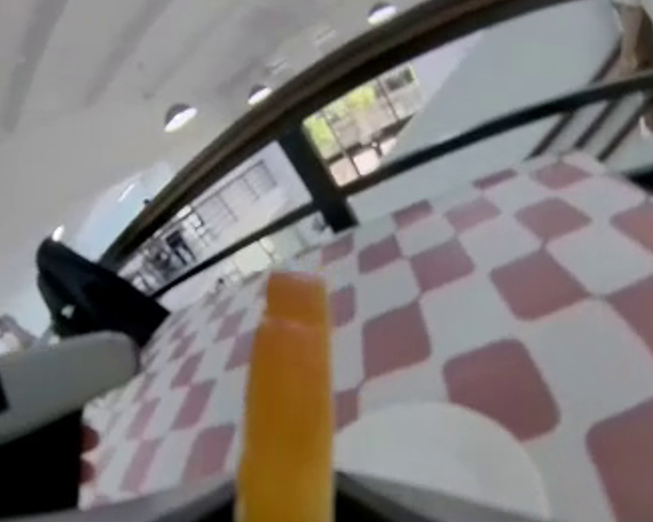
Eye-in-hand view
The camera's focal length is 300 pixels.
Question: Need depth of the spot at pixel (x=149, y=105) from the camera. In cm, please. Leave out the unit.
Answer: 460.6

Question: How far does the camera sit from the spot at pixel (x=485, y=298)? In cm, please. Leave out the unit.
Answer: 26.2

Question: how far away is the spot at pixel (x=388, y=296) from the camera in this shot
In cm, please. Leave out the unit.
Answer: 33.6

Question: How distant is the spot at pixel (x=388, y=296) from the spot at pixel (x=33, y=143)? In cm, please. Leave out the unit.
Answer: 539.1

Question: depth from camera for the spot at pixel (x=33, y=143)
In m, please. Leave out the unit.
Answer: 3.201

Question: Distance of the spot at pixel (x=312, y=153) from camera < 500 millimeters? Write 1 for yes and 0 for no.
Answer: 0

